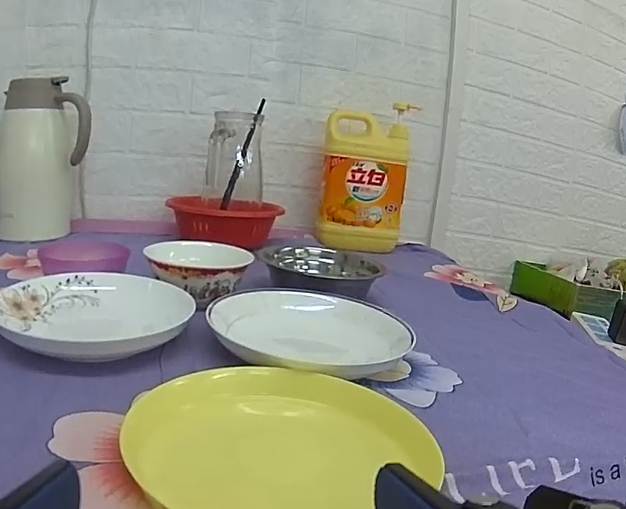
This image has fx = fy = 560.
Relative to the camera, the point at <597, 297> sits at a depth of thirty-nine inches.
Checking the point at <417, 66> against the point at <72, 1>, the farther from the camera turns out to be the point at <417, 66>.
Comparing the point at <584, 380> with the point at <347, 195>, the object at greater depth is the point at <347, 195>.
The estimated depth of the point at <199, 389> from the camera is fourteen inches.
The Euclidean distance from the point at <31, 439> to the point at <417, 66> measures thirty-seven inches.
